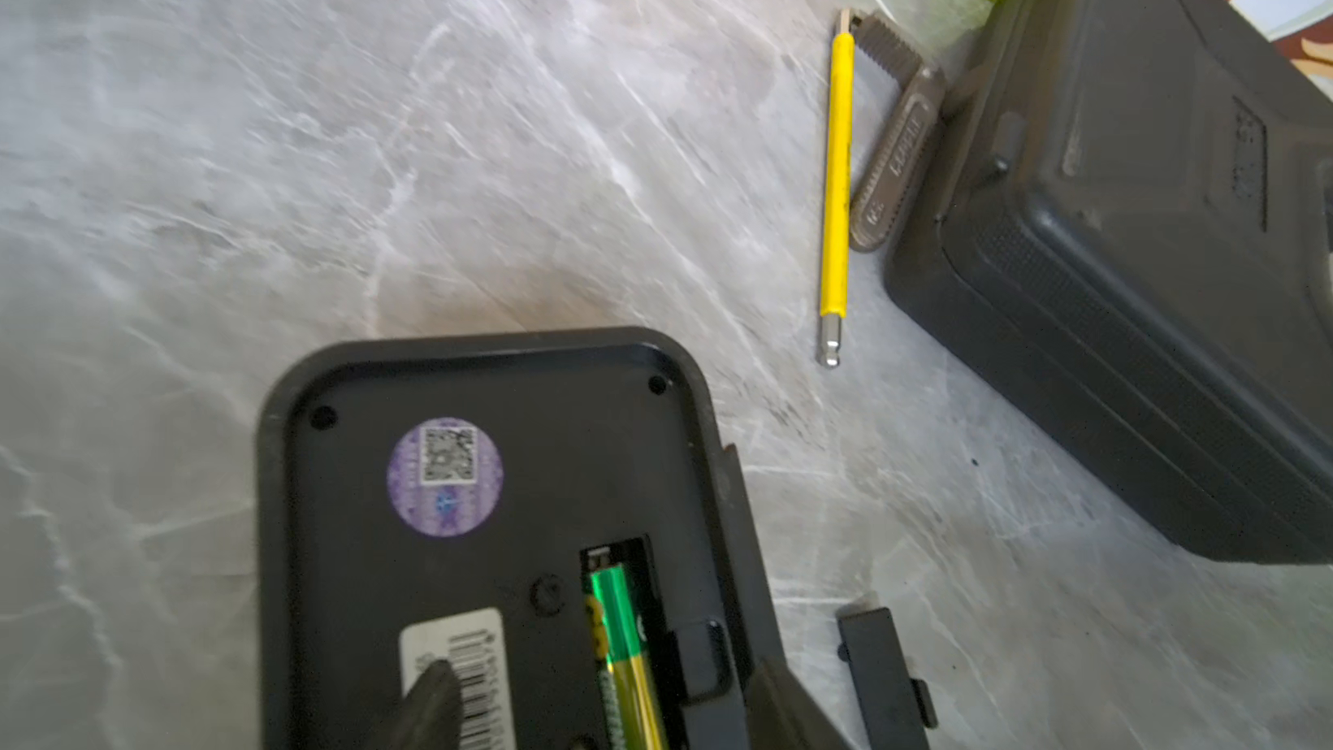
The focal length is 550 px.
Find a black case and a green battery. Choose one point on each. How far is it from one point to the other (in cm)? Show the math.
Black case: pixel (593, 409), depth ~ 13.0 cm
Green battery: pixel (636, 727), depth ~ 11.3 cm
Offset in the image plane ~ 6.2 cm
Depth offset = 13.0 - 11.3 = 1.7 cm
Distance = sqrt(offset in the image plane**2 + depth offset**2) = sqrt(6.2**2 + 1.7**2) = 6.4 cm
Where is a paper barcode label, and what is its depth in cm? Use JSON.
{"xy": [463, 639], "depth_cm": 10.7}
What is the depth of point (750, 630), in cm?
12.2
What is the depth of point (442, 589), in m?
0.109
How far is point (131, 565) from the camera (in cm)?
12.3
